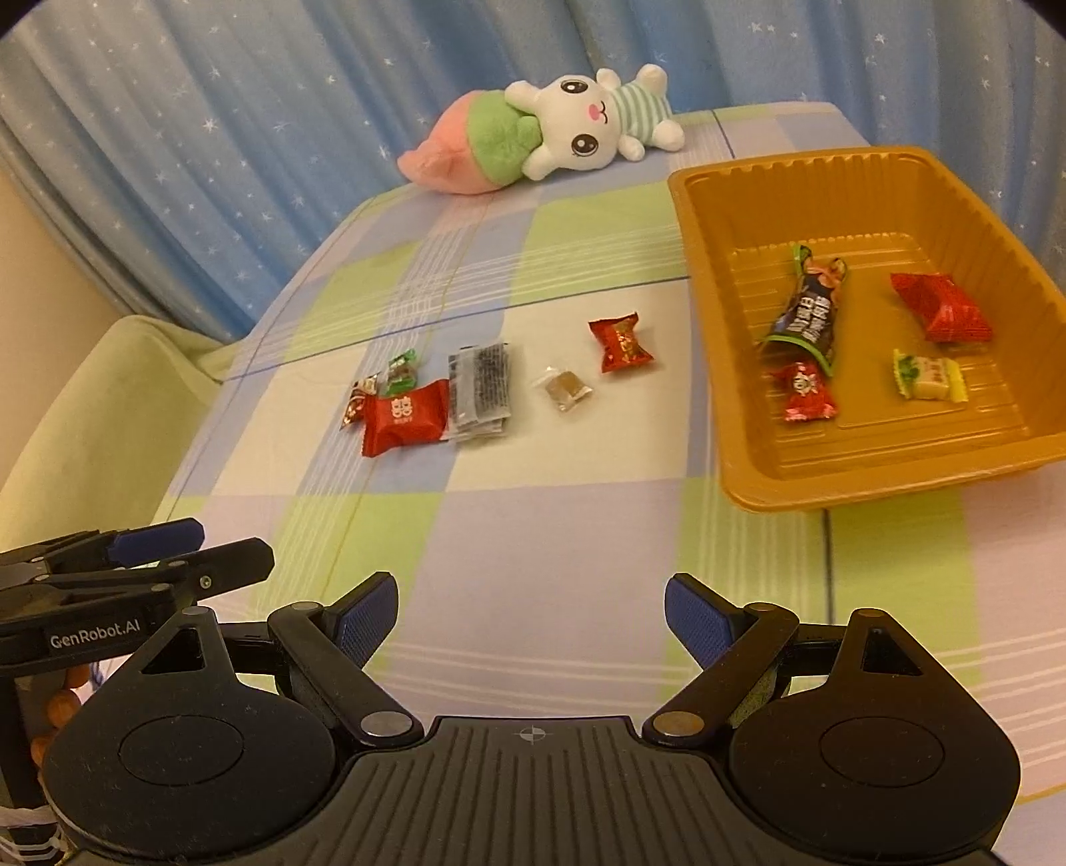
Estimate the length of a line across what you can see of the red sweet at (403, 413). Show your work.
Physical size ~ 3.5 cm
Opposite edges: (399, 395), (411, 444)
Apparent size = sqrt((411 - 399)**2 + (444 - 395)**2) = 50 px
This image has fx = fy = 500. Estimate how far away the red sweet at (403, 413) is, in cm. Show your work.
Distance from the camera = focal length * physical size / apparent size = 500 * 3.5 / 50 = 35.0 cm
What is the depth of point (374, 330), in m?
0.474
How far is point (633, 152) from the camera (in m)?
0.481
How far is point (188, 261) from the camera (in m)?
1.057
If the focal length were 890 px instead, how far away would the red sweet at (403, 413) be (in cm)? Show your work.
Distance from the camera = focal length * physical size / apparent size = 890 * 3.5 / 50 = 62.3 cm
